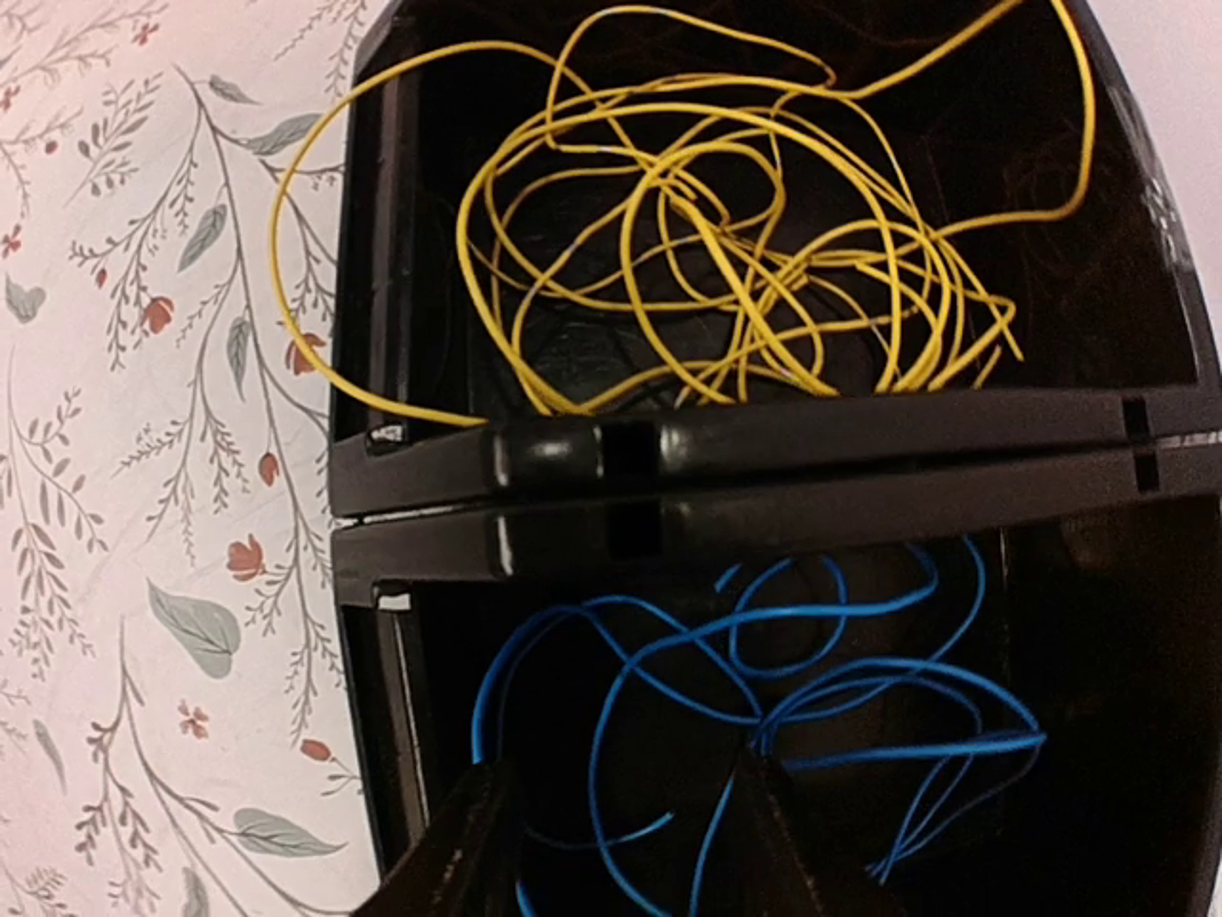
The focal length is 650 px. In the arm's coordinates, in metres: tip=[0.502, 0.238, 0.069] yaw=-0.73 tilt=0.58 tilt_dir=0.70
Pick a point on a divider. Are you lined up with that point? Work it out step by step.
Divider: pixel (758, 472)
Going straight down, the gripper lands at: (600, 706)
Error right in the image ≈ 0.016 m
Error up in the image ≈ 0.048 m
Image right, in the arm's axes = (cos(yaw), sin(yaw)) = (cos(-0.73), sin(-0.73)) = (0.745, -0.667)
Image up, in the arm's axes = (-sin(yaw), cos(yaw)) = (0.667, 0.745)
Move = error right × image right + error up × image up = 0.016 × (0.745, -0.667) + 0.048 × (0.667, 0.745) = (0.044, 0.025) m
Goal = tip + move = (0.502, 0.238) + (0.044, 0.025) = (0.546, 0.263) m
Distance to move = √(0.044² + 0.025²) = 0.051 m
Lined up (within 0.02 m)? 0.051 ≥ 0.02, so no
